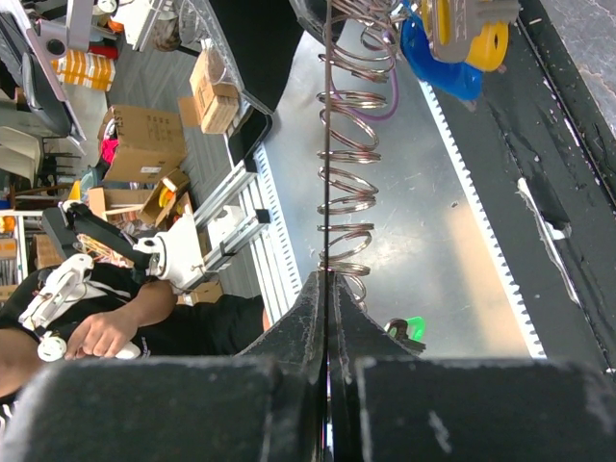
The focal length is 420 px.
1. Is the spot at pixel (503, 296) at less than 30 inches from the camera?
Yes.
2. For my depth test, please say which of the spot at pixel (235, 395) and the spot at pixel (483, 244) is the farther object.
The spot at pixel (483, 244).
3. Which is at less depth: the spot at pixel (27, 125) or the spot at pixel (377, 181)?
The spot at pixel (377, 181).
